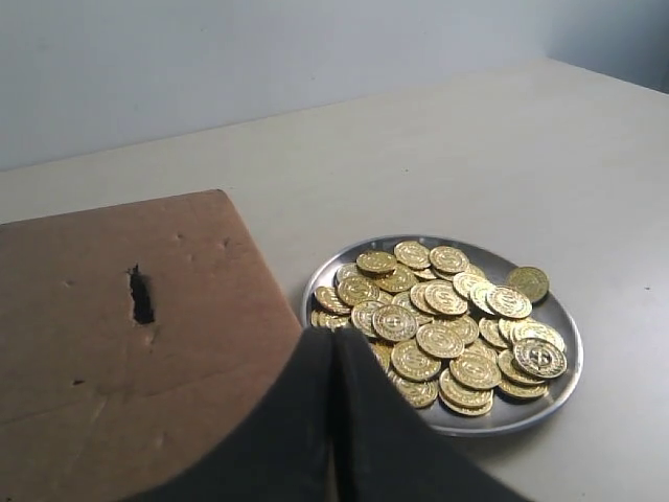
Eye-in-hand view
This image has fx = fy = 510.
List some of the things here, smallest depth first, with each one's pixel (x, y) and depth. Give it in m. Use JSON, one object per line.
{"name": "round metal tray", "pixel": [505, 416], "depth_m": 0.328}
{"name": "gold coin", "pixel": [460, 395], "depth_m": 0.339}
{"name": "gold coin", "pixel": [505, 386], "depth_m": 0.346}
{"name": "gold coin", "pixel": [476, 371], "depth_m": 0.355}
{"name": "gold coin", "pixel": [507, 365], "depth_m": 0.359}
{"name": "gold coin", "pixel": [538, 358], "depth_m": 0.360}
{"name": "gold coin", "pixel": [407, 359], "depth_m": 0.361}
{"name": "gold coin", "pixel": [439, 342], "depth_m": 0.375}
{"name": "gold coin", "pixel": [392, 323], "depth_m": 0.387}
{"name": "gold coin", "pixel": [327, 297], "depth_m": 0.404}
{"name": "gold coin", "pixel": [402, 299], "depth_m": 0.411}
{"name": "gold coin", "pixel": [352, 291], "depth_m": 0.412}
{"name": "gold coin", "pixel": [441, 297], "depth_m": 0.412}
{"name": "gold coin", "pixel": [532, 282], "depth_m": 0.423}
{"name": "gold coin", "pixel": [402, 278], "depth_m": 0.431}
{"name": "gold coin", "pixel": [373, 261], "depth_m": 0.442}
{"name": "gold coin", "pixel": [450, 259], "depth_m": 0.450}
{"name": "gold coin", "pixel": [413, 254], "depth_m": 0.454}

